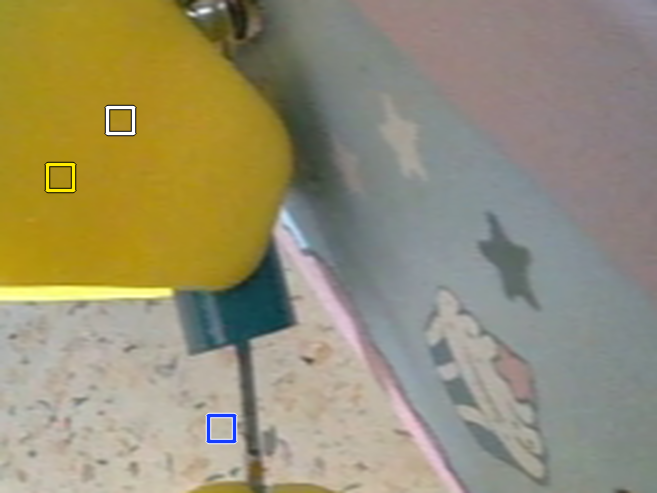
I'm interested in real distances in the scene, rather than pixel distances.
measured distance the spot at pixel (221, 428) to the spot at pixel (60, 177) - 0.113 m
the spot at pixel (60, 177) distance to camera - 0.070 m
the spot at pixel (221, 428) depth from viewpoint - 0.177 m
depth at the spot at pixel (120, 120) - 0.073 m
